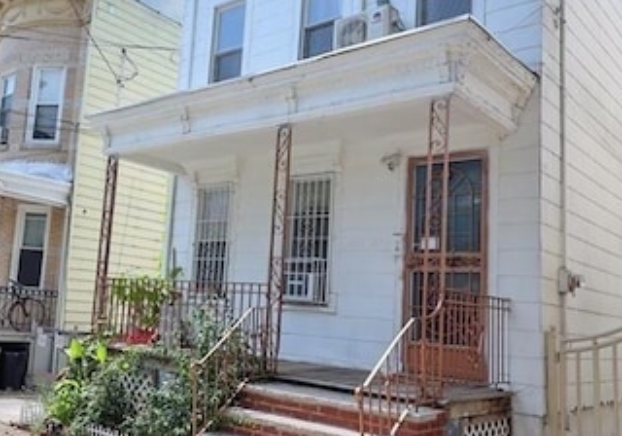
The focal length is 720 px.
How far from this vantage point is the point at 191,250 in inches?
453

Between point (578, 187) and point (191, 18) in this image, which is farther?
point (191, 18)

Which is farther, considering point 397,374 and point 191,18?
point 191,18

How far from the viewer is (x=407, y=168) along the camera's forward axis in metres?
9.35

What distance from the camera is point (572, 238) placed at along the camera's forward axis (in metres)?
8.93

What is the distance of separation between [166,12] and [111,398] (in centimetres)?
1120

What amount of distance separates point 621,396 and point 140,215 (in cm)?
1005

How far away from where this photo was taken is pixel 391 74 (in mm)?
7541

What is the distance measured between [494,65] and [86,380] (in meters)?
6.17

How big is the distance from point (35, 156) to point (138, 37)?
12.2 ft

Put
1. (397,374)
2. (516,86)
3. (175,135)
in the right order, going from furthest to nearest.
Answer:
(175,135), (516,86), (397,374)

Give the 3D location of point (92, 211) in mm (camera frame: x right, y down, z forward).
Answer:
(-4829, -134, 15353)

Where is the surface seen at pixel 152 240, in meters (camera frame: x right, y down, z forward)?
(-3.70, 0.53, 16.47)

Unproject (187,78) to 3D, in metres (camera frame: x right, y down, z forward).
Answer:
(-2.11, -2.38, 11.97)

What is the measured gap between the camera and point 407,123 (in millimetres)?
8663

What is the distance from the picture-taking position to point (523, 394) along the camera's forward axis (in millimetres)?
8031

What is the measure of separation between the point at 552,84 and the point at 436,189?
176cm

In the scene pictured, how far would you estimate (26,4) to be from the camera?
51.1ft

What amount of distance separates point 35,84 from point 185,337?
9406mm

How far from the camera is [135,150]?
408 inches

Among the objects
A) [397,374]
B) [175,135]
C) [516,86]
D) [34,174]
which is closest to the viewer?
[397,374]

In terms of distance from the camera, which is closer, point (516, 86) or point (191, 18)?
point (516, 86)

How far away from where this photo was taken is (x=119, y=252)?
15577 mm
